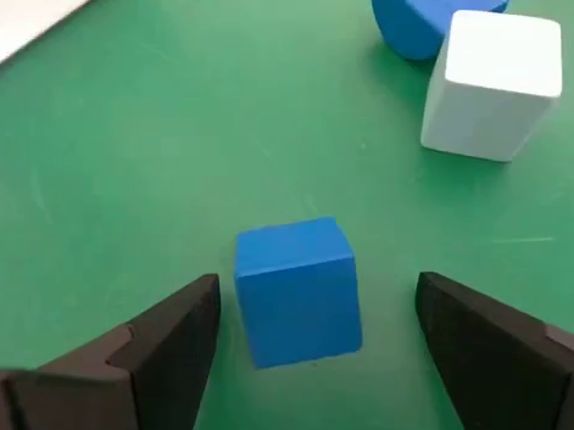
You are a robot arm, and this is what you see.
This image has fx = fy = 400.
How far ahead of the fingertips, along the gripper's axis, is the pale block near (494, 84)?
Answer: Around 1.1 cm forward.
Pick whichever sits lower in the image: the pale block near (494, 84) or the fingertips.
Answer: In the image, the fingertips appear lower than the pale block near (494, 84).
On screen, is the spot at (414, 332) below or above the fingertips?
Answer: The spot at (414, 332) appears below the fingertips in the frame.
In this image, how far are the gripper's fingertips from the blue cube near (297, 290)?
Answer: It measures 2.2 cm.
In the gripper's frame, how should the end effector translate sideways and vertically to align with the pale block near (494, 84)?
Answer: Move 4.5 cm right and 5.3 cm up.
